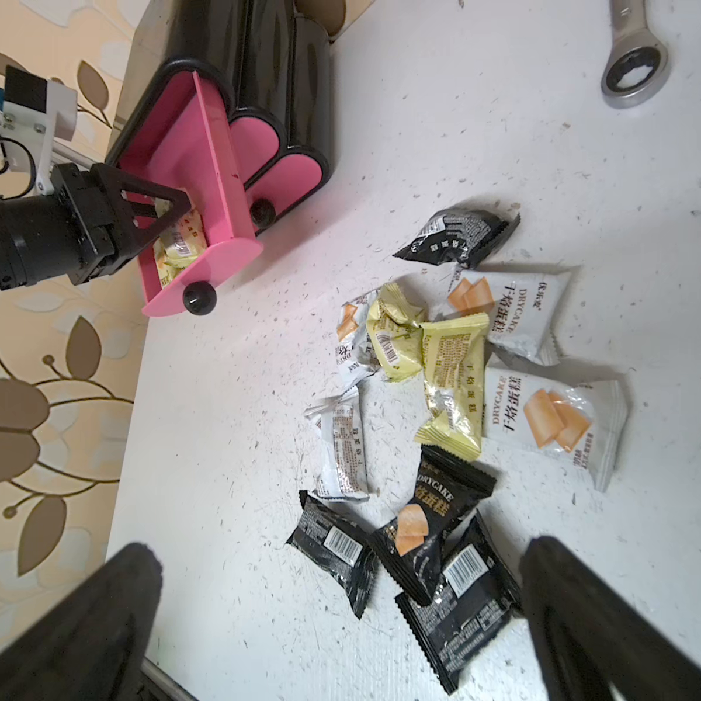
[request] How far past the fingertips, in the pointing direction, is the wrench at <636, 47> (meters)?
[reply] That'd be 0.222m.
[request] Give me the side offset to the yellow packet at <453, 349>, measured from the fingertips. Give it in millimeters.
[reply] It's 77mm right.
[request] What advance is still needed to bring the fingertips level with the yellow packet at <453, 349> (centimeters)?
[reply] About 16.5cm.
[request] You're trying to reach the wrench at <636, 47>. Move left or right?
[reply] For the wrench at <636, 47>, it's right.
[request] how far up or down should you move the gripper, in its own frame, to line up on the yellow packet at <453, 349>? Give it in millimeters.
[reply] It's 29mm down in the gripper's frame.
